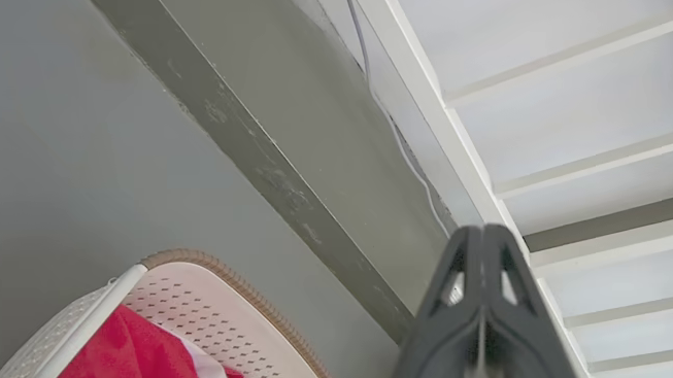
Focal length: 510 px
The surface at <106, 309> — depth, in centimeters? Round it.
around 38 cm
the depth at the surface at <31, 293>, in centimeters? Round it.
around 50 cm
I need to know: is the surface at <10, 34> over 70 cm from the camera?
nope
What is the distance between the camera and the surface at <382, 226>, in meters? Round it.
around 0.88 m
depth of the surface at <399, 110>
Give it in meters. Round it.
around 1.03 m
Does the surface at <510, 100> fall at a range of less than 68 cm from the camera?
nope
